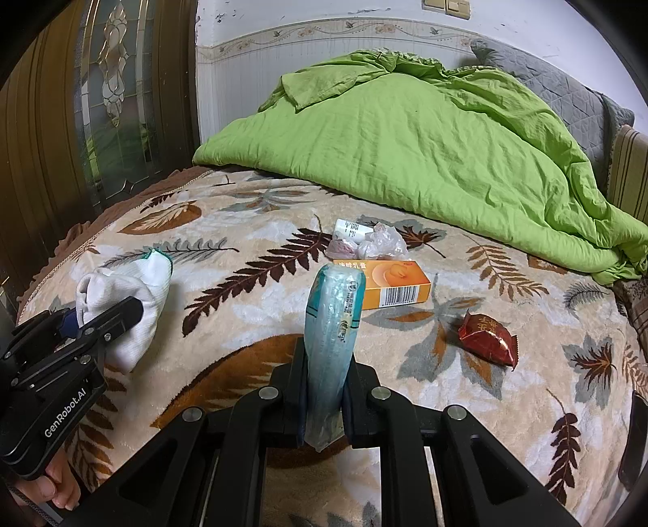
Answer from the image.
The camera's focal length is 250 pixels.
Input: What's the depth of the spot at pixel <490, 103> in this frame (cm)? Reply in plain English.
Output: The spot at pixel <490, 103> is at a depth of 40.7cm.
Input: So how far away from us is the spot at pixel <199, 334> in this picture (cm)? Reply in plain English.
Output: The spot at pixel <199, 334> appears at a camera distance of 19.8cm.
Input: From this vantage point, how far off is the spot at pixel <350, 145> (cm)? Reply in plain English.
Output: The spot at pixel <350, 145> has a depth from the camera of 44.9cm.
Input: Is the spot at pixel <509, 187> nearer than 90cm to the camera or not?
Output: yes
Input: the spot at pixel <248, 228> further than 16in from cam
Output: no
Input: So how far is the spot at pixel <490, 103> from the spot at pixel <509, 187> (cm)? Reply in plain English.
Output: Taking depth into account, the spot at pixel <490, 103> and the spot at pixel <509, 187> are 26.9cm apart.
